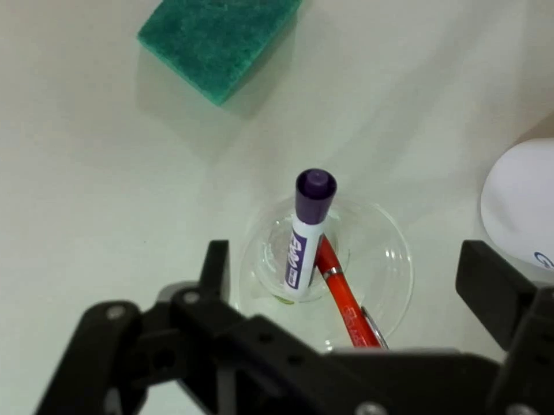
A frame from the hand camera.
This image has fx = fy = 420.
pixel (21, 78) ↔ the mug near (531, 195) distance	12.3 inches
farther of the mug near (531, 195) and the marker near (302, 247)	the mug
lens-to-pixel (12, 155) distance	9.9 inches
